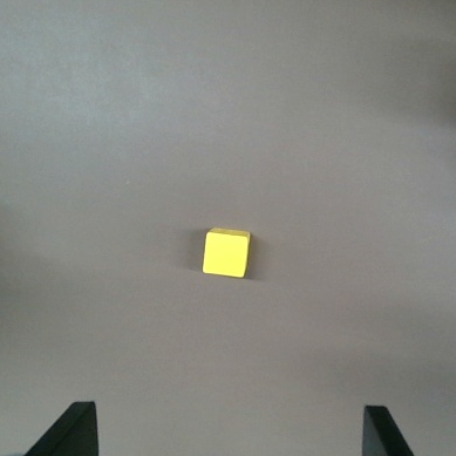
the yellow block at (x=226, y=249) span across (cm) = 5.0
